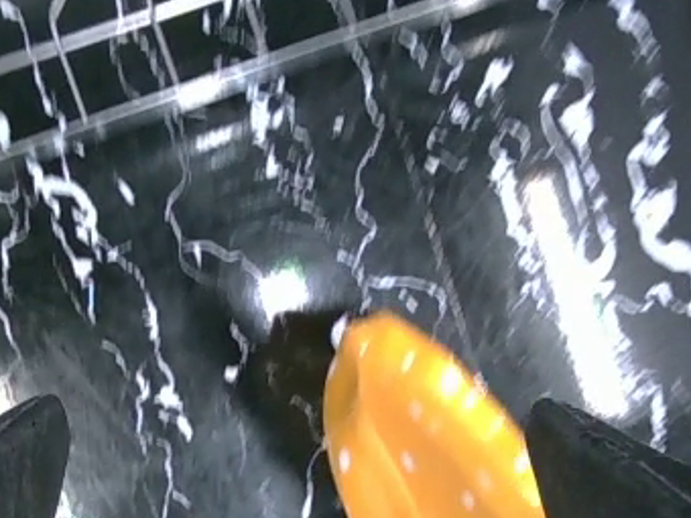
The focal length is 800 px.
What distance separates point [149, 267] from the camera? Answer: ~14.1 in.
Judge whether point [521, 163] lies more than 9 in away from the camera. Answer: Yes.
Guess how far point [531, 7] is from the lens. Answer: ~15.7 in.
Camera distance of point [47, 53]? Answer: ~13.8 in.
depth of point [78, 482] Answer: ~13.7 in.
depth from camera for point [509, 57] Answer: ~15.6 in.
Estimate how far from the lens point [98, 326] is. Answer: ~13.9 in.
